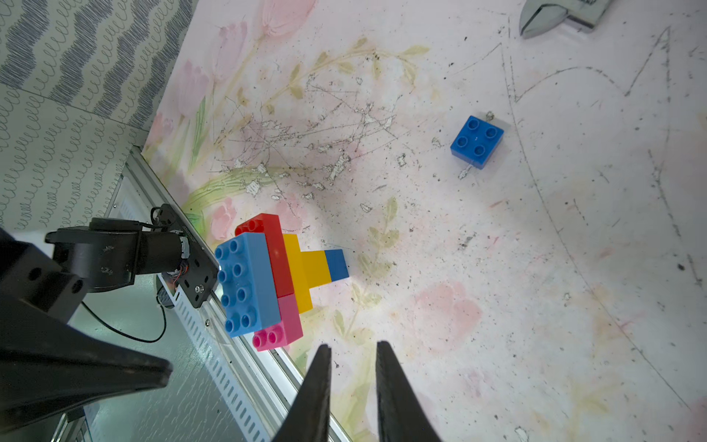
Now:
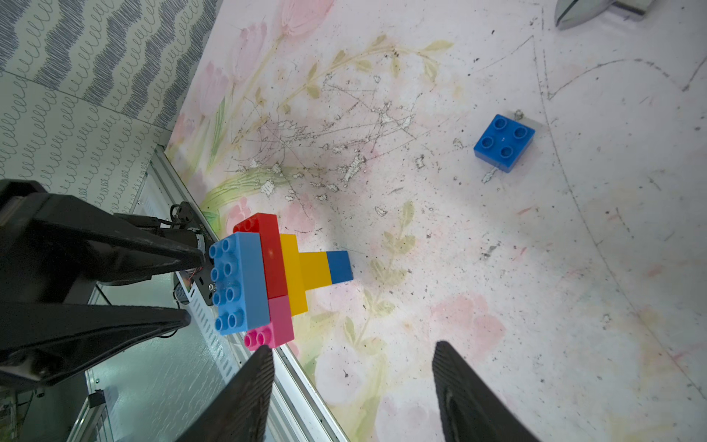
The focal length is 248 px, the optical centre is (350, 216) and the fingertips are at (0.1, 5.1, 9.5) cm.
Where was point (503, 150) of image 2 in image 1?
[476, 149]
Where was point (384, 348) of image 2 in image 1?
[372, 337]
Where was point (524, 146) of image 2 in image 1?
[495, 145]
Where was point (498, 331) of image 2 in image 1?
[475, 314]
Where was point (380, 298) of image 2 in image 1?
[367, 290]
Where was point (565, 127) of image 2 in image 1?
[530, 127]
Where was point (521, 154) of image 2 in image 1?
[492, 152]
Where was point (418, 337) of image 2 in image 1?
[404, 325]
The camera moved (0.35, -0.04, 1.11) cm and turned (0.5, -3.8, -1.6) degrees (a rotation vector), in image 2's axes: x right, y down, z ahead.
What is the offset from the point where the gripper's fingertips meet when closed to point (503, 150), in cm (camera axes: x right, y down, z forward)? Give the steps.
Same point in image 1: (476, 149)
Lens distortion: small
Without the rotation = (476, 149) rotated by (-0.5, 3.8, 1.6) degrees = (499, 153)
Parallax in x = 499 − 503 = -4 px, too small to triangulate
Depth by eye ≈ 19.8 cm
Right of the camera ≈ 12.2 cm
Down from the camera ≈ -4.9 cm
From the fingertips = (right, down, depth) − fingertips = (12.2, -4.9, 19.8) − (0.1, 5.1, 9.5) = (12.1, -10.0, 10.3) cm
Would closing now pinch that exact spot? no
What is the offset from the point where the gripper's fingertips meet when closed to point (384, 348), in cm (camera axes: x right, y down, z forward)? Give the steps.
Same point in image 1: (372, 337)
Lens distortion: small
Without the rotation = (372, 337) rotated by (-0.5, 3.8, 1.6) degrees = (385, 341)
Parallax in y = 341 − 348 = -7 px, too small to triangulate
Depth by eye ≈ 25.4 cm
Right of the camera ≈ 3.5 cm
Down from the camera ≈ 12.6 cm
From the fingertips = (right, down, depth) − fingertips = (3.5, 12.6, 25.4) − (0.1, 5.1, 9.5) = (3.4, 7.5, 15.9) cm
Would closing now pinch that exact spot? no
